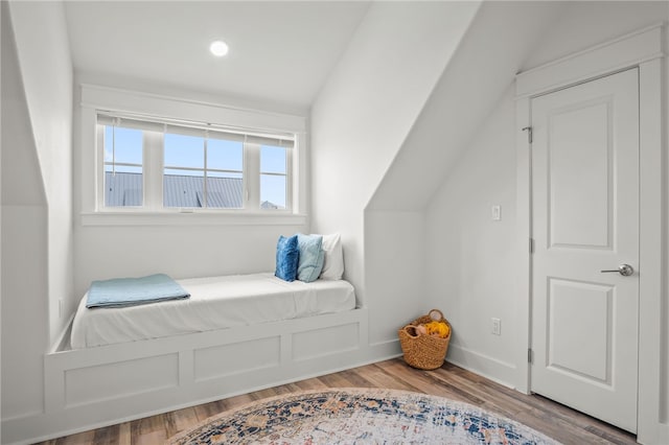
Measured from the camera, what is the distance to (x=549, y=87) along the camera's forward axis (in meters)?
2.33

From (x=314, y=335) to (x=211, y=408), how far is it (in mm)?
802

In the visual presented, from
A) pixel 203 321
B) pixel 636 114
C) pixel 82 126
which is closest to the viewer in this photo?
pixel 636 114

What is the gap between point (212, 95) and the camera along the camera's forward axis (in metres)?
3.28

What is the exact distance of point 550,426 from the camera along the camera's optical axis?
6.75 feet

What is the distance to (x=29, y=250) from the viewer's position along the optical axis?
189 centimetres

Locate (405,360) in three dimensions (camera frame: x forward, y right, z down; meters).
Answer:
(2.98, 0.54, 1.06)

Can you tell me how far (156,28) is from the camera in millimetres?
2691

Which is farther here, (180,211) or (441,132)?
(180,211)

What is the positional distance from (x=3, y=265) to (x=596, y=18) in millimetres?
3261

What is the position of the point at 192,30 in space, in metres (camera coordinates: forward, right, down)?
(2.76, -1.00, -1.35)

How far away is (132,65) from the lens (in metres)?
2.88

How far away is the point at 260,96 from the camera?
135 inches

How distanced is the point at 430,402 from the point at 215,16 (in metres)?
2.87

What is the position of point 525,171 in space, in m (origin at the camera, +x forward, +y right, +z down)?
(2.46, 1.20, -0.32)

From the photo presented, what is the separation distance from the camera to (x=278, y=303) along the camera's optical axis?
8.59 feet

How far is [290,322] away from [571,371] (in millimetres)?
1726

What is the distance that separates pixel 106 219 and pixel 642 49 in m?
3.43

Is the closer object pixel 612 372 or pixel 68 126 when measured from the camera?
pixel 612 372

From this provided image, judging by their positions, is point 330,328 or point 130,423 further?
point 330,328

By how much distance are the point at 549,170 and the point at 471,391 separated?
57.4 inches

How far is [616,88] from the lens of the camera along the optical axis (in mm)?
2041

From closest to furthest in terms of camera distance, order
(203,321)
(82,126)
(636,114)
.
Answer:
(636,114) < (203,321) < (82,126)
